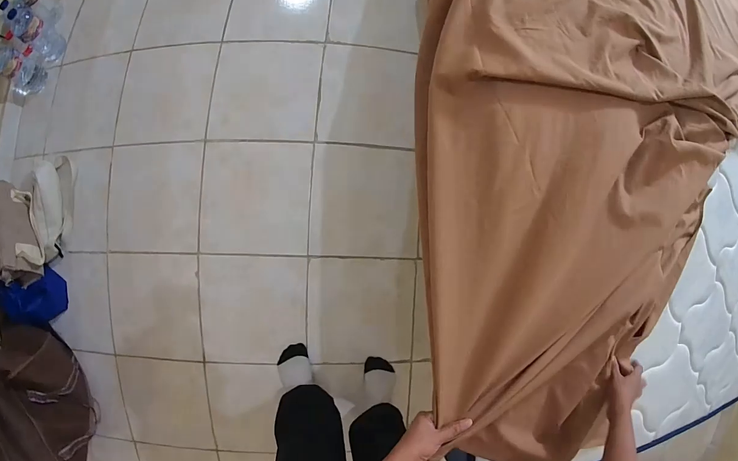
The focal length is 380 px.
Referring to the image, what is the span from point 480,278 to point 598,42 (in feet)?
1.580

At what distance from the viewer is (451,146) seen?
50.5 cm

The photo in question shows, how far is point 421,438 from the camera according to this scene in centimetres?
44.3

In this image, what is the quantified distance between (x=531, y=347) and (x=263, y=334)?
709mm

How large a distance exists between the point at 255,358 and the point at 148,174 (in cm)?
58.1

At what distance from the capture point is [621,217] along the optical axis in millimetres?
514

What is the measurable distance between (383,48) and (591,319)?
85.7 centimetres

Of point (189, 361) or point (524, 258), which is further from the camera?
point (189, 361)

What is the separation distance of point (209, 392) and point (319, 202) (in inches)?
24.30

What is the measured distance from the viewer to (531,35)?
50.2 centimetres

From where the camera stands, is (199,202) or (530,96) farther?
(199,202)

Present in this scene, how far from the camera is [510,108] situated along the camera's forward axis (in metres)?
0.502

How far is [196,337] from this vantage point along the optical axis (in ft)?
3.035

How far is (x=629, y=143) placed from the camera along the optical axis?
1.702ft

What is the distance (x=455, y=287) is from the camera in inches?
19.57

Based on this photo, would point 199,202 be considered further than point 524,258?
Yes

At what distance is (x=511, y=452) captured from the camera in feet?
1.612

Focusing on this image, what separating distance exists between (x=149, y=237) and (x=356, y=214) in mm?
577

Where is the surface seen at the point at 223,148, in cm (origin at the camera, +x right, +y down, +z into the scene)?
(-38.9, -22.5, 93.9)

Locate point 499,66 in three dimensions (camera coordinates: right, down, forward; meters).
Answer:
(0.182, -0.244, 0.487)

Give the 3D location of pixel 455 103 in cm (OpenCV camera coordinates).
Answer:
(11.8, -18.2, 50.1)
